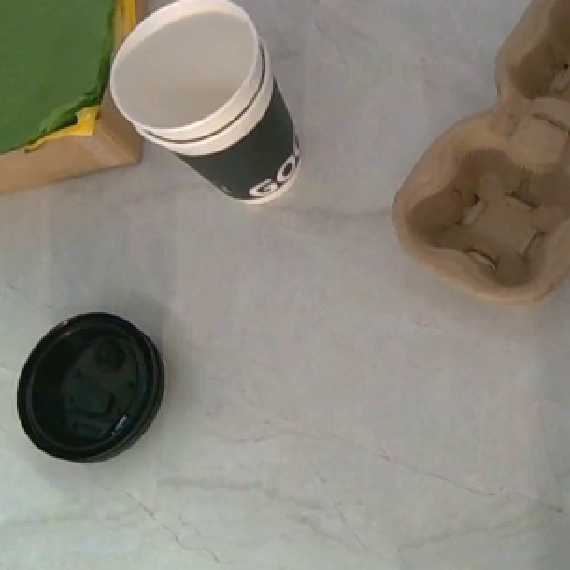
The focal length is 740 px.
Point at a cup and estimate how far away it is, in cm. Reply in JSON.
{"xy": [195, 86], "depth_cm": 43.7}
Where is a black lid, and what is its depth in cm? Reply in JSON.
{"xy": [90, 385], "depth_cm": 46.5}
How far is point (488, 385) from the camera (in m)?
0.419
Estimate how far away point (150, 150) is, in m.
0.544
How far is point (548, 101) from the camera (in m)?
0.423
